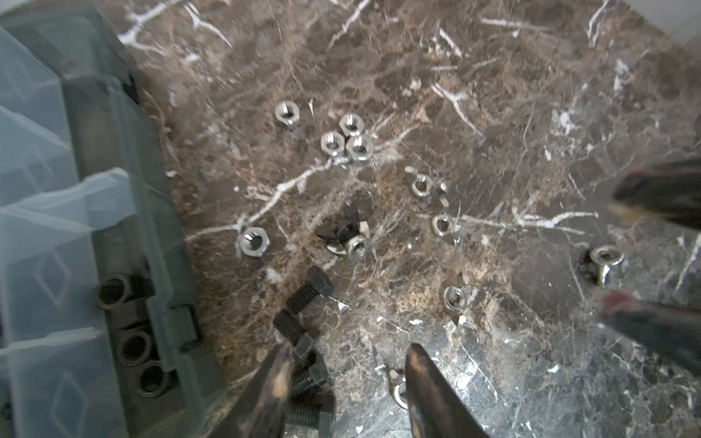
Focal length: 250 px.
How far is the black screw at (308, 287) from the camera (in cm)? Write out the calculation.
Physical size ~ 3.6 cm
Endpoints: (286, 302), (327, 276)
Apparent size = sqrt((327 - 286)**2 + (302 - 276)**2) = 49 px
Depth = focal length * physical size / apparent size = 250 * 3.6 / 49 = 18.4 cm
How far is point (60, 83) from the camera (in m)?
0.21
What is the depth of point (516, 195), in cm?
23.0
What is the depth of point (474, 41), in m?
0.28
